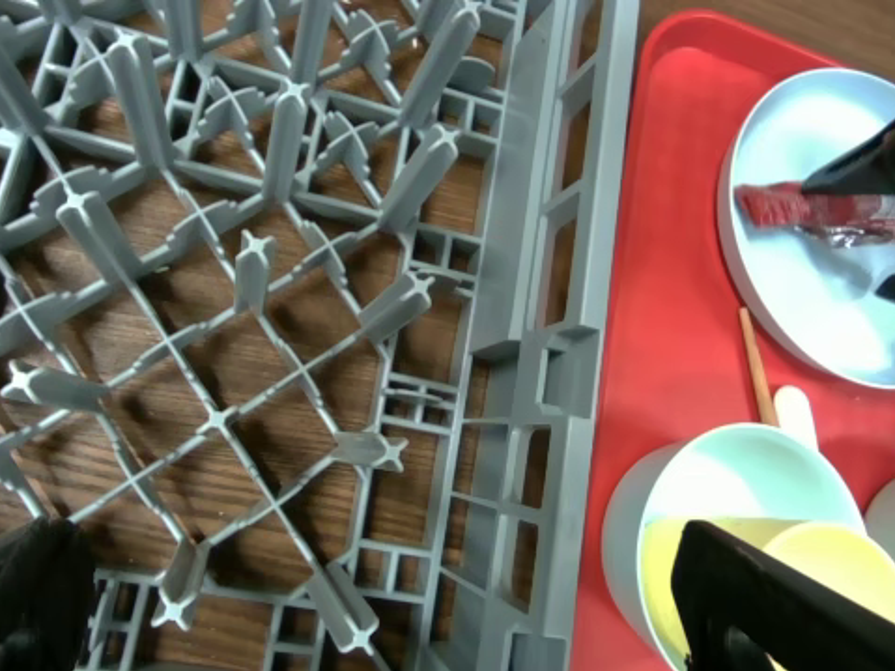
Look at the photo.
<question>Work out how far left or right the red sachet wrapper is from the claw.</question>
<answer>Right: 26.5 cm</answer>
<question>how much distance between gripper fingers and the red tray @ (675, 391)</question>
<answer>About 26.4 cm</answer>
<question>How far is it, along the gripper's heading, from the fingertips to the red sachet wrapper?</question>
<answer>About 26.6 cm</answer>
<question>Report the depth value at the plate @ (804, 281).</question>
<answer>About 33.7 cm</answer>
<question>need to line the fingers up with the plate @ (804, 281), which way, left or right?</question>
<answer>Right</answer>
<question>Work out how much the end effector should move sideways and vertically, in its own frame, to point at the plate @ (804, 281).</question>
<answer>Right: 23.5 cm, down: 4.7 cm</answer>
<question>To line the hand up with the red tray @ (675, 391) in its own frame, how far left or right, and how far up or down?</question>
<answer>Right: 15.0 cm, down: 9.0 cm</answer>
